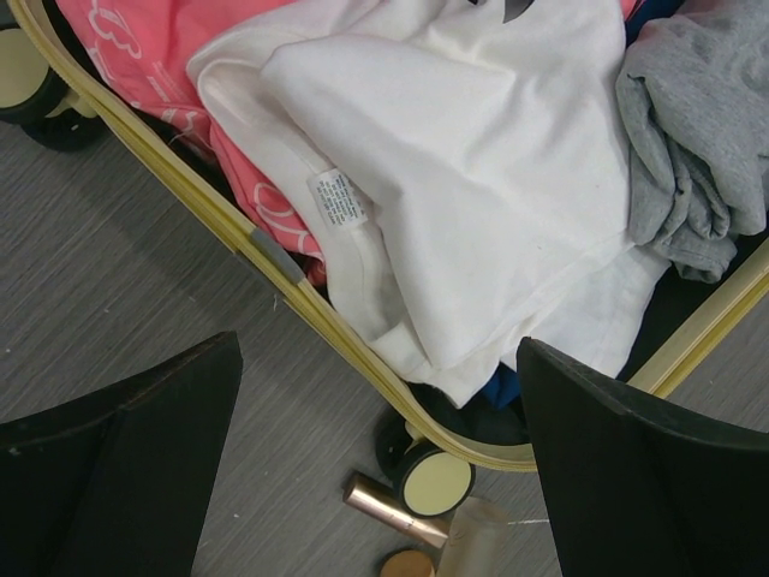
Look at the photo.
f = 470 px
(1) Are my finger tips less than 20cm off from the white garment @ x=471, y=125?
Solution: Yes.
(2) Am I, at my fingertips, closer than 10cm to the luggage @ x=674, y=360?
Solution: No.
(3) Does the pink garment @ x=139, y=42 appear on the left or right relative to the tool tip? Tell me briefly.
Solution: My answer: left.
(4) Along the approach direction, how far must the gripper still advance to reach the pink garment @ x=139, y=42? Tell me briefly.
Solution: Roughly 17.2cm ahead of the tips.
